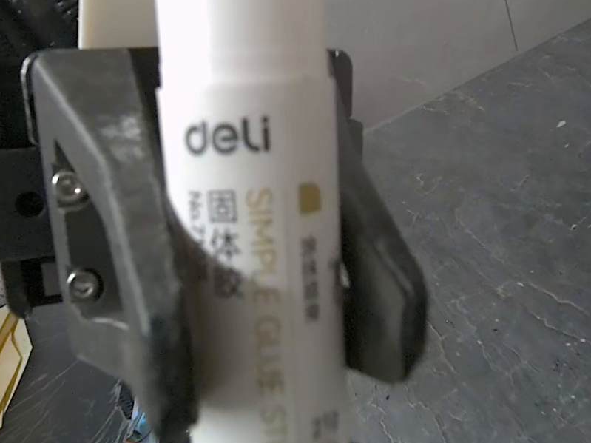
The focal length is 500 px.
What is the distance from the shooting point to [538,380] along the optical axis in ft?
1.196

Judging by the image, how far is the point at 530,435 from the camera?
1.132ft

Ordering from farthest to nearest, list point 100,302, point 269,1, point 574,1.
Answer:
point 574,1 > point 100,302 > point 269,1

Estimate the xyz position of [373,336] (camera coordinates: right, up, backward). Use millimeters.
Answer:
(11, -15, -71)

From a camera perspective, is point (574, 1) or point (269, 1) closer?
point (269, 1)

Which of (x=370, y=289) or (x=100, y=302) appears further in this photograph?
(x=100, y=302)

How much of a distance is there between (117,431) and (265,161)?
52.6 centimetres

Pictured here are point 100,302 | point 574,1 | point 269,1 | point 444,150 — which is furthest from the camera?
point 574,1

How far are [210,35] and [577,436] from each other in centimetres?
36.4

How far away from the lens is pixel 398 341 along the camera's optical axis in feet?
0.220

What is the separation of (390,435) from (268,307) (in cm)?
36.0

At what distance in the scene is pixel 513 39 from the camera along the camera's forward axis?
2.310 ft

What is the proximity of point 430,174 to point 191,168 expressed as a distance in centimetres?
52.4

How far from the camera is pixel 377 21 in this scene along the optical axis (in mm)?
670

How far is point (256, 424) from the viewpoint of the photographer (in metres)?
0.067

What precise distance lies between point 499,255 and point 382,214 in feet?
1.349

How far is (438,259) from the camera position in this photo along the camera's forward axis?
475 millimetres

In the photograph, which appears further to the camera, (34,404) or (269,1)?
(34,404)

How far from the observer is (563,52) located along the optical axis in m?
0.592

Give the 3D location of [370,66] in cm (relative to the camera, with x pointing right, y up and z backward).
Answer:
(10.5, 21.0, -70.6)

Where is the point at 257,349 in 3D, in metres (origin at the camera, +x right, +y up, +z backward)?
(-0.005, -0.015, -0.064)

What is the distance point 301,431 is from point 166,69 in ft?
0.158

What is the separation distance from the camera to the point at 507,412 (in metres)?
0.361
